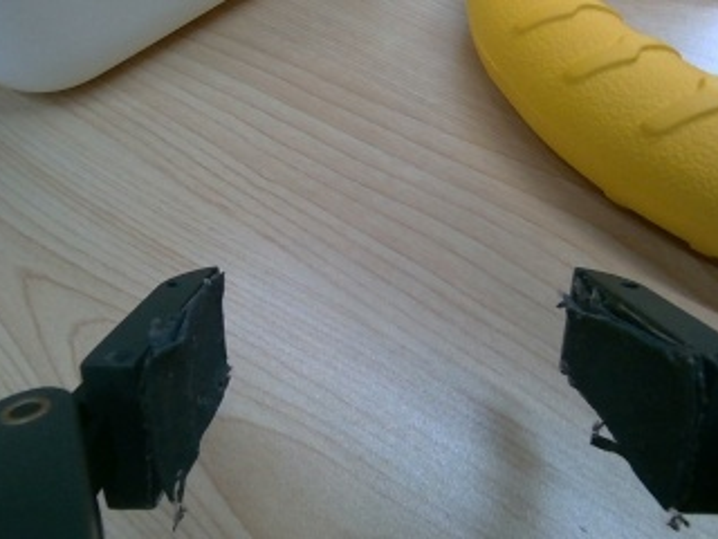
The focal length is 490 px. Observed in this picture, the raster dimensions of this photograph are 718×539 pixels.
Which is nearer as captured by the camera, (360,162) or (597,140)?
(597,140)

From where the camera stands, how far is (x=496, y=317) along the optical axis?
141 millimetres

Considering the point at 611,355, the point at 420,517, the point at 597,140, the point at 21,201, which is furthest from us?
the point at 21,201

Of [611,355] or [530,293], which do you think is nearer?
[611,355]

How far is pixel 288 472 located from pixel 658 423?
82mm

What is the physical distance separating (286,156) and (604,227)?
11.1 centimetres

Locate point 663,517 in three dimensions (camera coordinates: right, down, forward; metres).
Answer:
(0.070, 0.057, 0.112)

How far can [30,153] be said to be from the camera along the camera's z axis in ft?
0.60

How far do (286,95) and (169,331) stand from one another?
0.487 feet

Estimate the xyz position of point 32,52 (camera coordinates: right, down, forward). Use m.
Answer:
(-0.121, -0.080, 0.178)

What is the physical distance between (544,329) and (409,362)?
0.04 m

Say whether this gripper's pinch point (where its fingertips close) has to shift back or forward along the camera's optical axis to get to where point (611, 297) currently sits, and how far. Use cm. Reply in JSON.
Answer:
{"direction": "back", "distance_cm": 2.9}

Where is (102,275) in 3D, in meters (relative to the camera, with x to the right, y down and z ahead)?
(-0.081, 0.002, 0.151)

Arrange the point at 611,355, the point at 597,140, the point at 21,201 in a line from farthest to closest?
the point at 21,201, the point at 597,140, the point at 611,355

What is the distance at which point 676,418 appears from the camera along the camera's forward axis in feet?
0.22

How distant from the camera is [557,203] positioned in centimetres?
16.3

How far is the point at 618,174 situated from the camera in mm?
142

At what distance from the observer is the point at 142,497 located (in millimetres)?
67

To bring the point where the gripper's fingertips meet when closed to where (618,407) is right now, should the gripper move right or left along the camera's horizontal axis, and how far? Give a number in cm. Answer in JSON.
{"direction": "right", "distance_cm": 3.6}

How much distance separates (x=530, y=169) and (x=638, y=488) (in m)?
0.10

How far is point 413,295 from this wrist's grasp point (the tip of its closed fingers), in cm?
3.4

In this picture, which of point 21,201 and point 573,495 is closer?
point 573,495

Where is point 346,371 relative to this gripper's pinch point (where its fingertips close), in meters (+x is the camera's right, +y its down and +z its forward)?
(-0.010, 0.021, 0.020)

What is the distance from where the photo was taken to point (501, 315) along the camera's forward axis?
0.14 m

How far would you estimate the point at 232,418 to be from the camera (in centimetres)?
12.6

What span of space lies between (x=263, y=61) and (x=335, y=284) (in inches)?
4.66

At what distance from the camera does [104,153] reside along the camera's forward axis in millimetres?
181
